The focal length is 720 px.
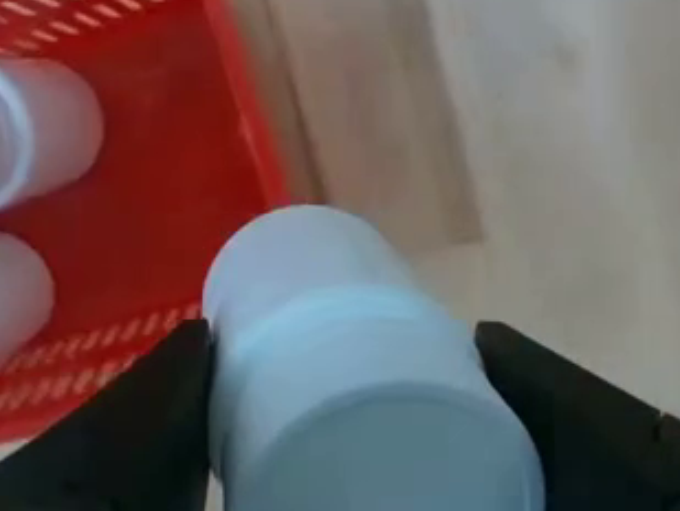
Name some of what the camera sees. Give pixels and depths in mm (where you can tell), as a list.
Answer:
- small white cylindrical pill bottle [366, 421]: 77 mm
- red slotted plastic basket [227, 69]

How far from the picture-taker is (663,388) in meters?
0.239

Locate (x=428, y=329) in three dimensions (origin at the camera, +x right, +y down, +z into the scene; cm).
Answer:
(1.0, 0.9, 8.8)

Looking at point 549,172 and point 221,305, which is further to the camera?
point 549,172

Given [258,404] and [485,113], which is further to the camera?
[485,113]

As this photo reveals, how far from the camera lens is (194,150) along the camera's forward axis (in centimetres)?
22.4

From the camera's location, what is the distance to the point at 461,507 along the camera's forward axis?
8.1 cm

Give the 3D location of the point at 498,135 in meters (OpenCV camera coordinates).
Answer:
(0.048, -0.037, 0.222)

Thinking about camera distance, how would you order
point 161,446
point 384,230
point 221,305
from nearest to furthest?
point 161,446 → point 221,305 → point 384,230

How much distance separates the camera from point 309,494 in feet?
0.255

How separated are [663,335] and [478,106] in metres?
0.094

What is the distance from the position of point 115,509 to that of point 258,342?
34mm

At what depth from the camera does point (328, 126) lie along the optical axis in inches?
8.79

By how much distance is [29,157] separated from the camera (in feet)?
0.545

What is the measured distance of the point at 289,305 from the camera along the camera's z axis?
0.092m

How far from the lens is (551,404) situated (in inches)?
3.22

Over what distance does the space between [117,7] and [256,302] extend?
0.140m

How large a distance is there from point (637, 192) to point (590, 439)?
6.61 inches
